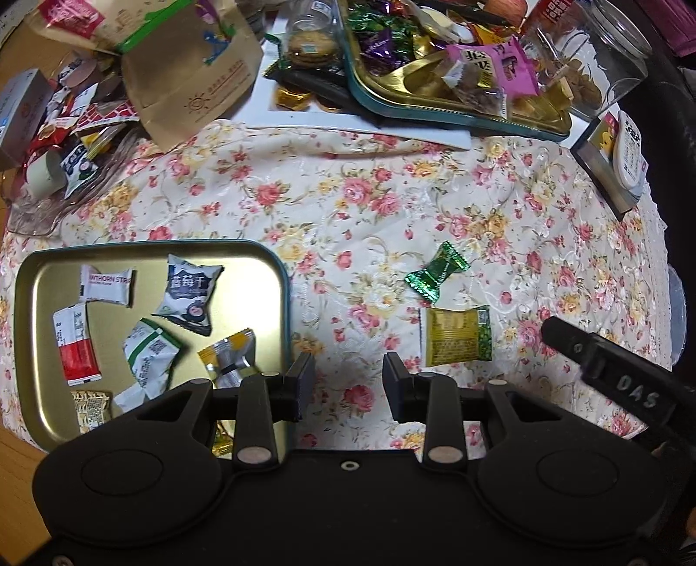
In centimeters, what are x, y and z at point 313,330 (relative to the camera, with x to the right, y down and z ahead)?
(-3.1, 3.9, 26.7)

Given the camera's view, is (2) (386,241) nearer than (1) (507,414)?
No

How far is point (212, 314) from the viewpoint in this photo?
25.7 centimetres

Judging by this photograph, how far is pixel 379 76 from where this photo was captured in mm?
239

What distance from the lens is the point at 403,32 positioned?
24.4 cm

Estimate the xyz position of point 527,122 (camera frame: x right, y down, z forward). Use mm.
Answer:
(198, -180, 292)

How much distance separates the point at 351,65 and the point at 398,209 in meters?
0.143

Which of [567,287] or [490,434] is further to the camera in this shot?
[567,287]

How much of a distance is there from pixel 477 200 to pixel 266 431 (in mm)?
302

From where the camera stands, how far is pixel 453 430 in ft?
0.225

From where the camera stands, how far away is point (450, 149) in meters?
0.303

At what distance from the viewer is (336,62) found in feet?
0.911

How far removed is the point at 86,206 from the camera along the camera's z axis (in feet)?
0.752

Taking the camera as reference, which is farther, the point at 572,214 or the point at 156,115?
the point at 572,214

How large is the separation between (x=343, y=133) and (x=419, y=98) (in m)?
0.078

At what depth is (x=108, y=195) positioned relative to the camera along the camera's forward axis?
232 mm

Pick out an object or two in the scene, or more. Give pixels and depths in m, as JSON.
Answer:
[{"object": "blueberry packet", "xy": [189, 292], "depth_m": 0.237}, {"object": "red-white packet", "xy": [76, 348], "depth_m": 0.221}, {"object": "floral tablecloth", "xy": [370, 209], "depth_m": 0.287}, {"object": "gold tray", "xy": [285, 305], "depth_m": 0.250}]

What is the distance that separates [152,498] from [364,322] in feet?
0.779
